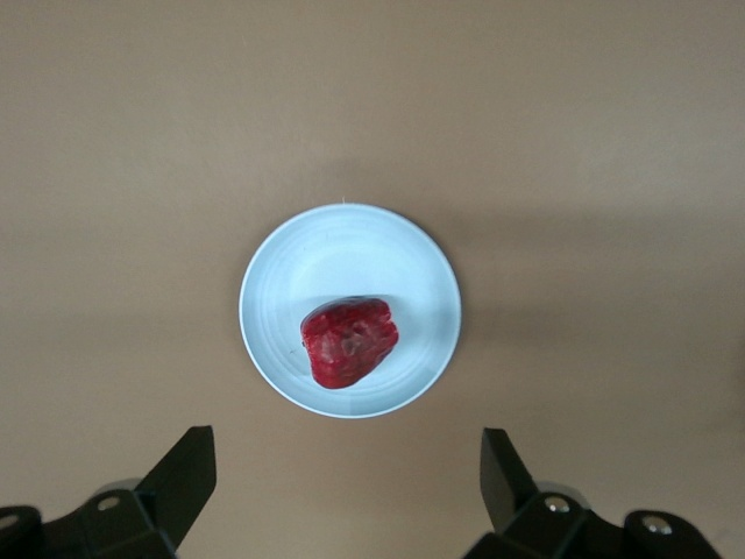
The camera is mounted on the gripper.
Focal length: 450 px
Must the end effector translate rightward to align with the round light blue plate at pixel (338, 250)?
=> Nope
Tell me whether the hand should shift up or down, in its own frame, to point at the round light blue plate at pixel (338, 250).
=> Up
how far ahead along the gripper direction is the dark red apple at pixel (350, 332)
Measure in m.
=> 0.208 meters
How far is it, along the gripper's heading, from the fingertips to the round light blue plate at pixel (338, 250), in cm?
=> 26.2 centimeters
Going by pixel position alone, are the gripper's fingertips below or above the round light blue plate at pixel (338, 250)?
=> Below
